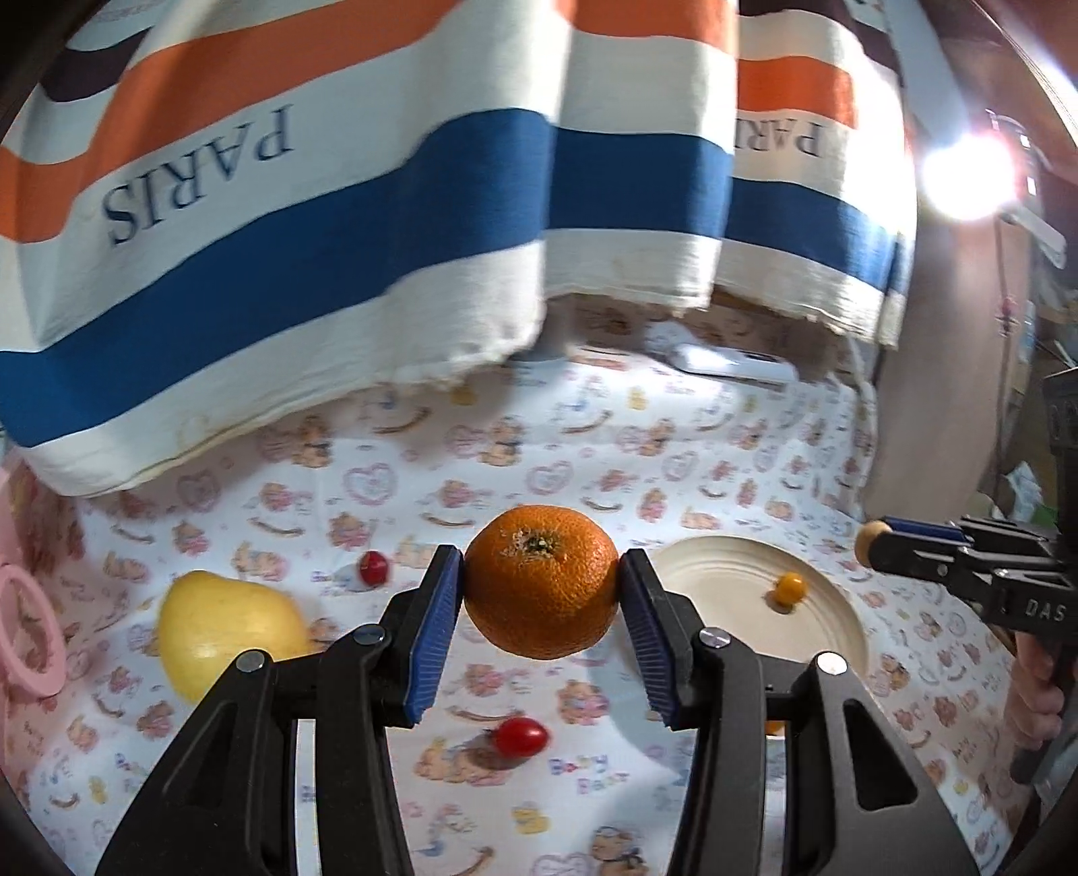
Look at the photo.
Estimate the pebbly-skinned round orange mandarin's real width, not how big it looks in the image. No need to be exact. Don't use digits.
forty-three millimetres
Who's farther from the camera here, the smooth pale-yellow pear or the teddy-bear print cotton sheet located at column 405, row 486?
the teddy-bear print cotton sheet
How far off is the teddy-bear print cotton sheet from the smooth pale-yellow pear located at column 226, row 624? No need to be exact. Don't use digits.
one hundred sixty-one millimetres
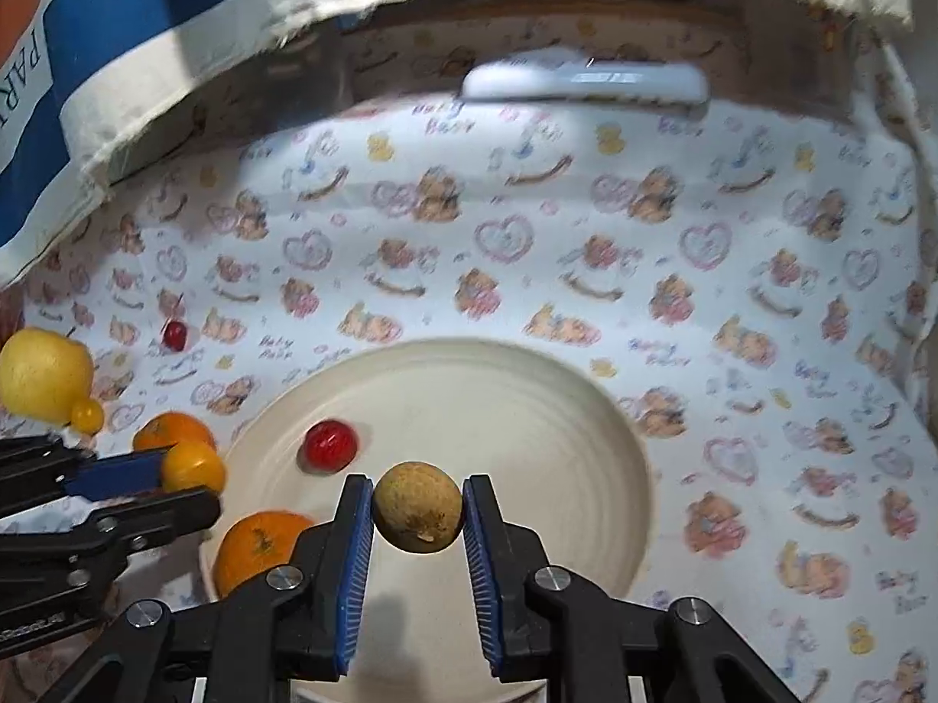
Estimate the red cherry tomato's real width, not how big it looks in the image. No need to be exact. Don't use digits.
twenty-seven millimetres
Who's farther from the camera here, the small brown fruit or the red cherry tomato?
the red cherry tomato
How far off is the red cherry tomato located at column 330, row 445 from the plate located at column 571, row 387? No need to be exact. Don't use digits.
one hundred twenty-one millimetres
